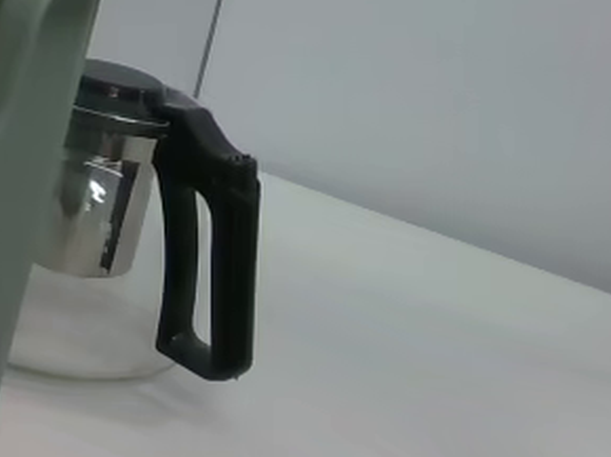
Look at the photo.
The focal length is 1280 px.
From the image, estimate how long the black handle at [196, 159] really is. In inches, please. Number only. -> 4.2
